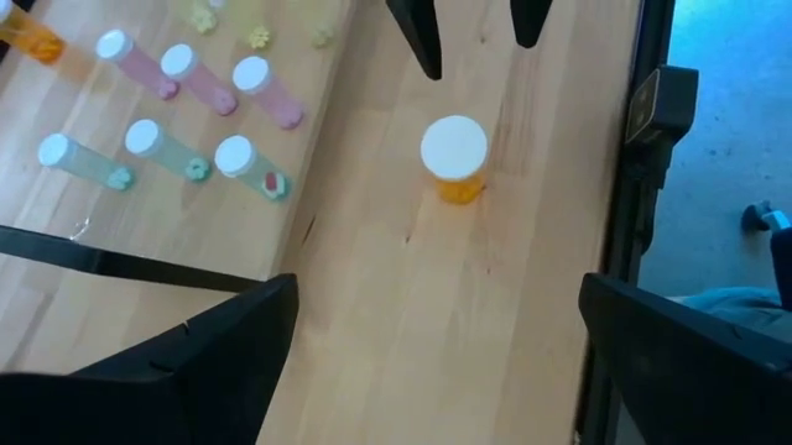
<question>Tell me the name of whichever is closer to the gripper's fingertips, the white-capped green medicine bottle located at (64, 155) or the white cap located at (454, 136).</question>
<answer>The white cap</answer>
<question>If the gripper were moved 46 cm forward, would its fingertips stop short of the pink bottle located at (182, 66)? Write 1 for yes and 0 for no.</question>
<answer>0</answer>
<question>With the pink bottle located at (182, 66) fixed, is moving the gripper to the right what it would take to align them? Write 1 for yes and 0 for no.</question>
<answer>0</answer>
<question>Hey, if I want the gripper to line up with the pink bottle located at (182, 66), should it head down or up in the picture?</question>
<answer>Up</answer>
